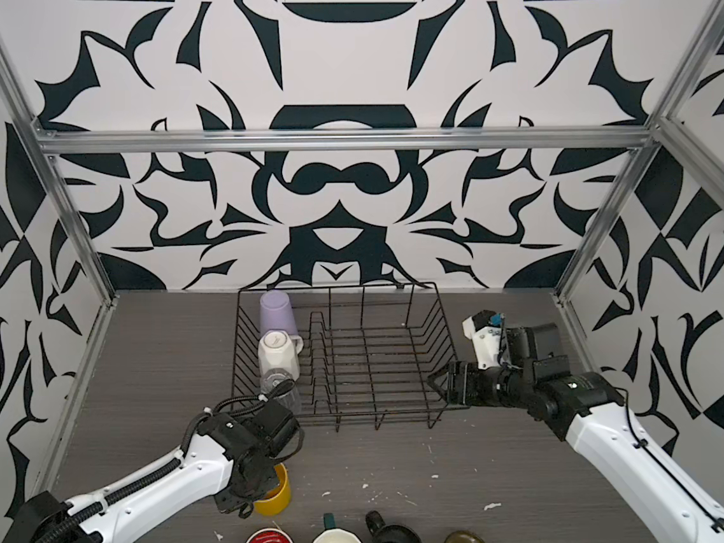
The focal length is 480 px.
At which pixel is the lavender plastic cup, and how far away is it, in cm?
(276, 307), 99.5 cm
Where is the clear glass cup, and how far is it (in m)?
(270, 378), 0.939 m
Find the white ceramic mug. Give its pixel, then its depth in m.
(276, 348), 0.951 m
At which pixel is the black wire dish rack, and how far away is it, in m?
(370, 354), 1.080 m
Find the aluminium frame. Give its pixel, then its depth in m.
(643, 139), 0.946 m
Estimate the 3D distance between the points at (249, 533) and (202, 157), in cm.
73.9
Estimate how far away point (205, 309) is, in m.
1.233
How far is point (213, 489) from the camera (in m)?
0.578
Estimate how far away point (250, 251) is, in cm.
118.6
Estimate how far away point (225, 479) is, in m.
0.583
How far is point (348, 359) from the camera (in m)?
1.079
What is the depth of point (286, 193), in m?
1.070
